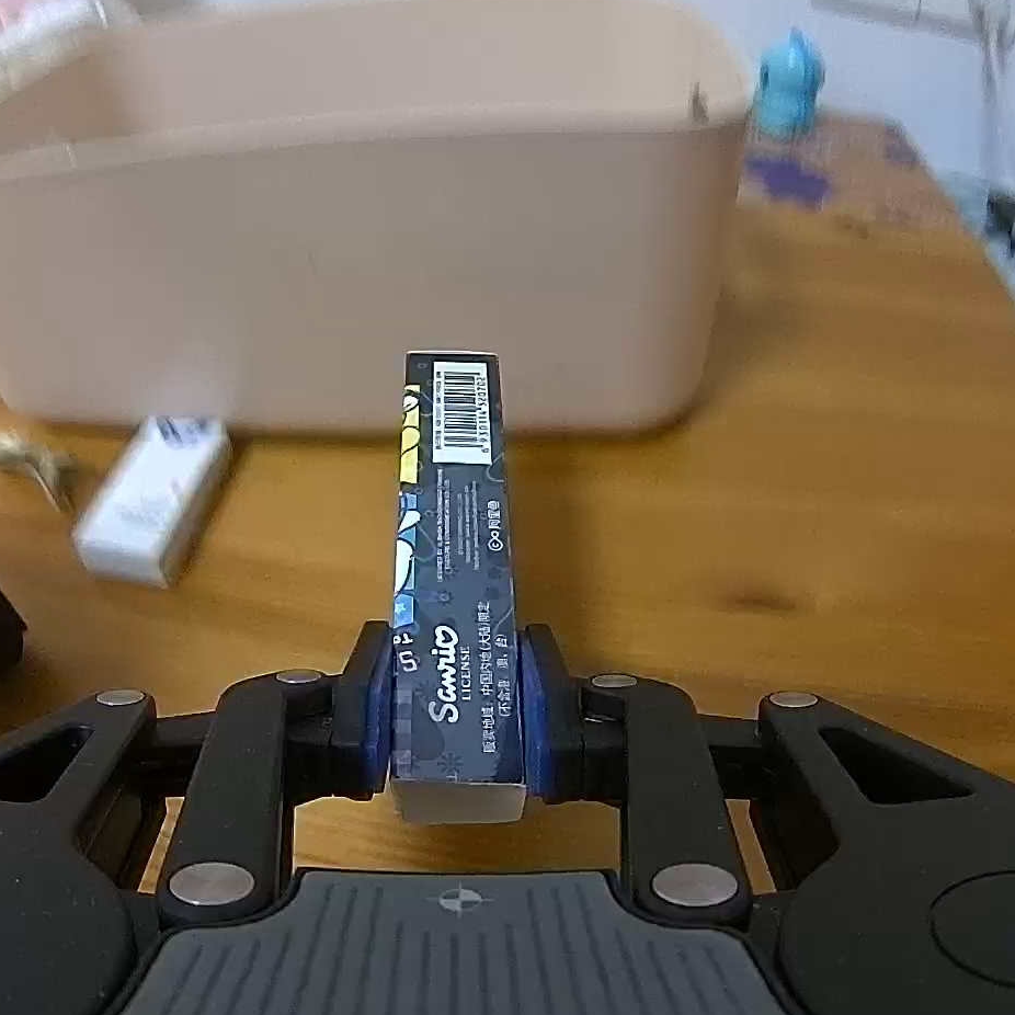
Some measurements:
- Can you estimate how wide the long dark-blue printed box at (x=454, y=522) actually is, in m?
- ~0.020 meters
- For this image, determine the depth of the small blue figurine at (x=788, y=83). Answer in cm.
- ~48.5 centimeters
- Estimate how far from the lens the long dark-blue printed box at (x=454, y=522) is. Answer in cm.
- ~14.8 centimeters
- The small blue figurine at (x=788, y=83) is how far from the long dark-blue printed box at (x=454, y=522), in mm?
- ~482 millimeters
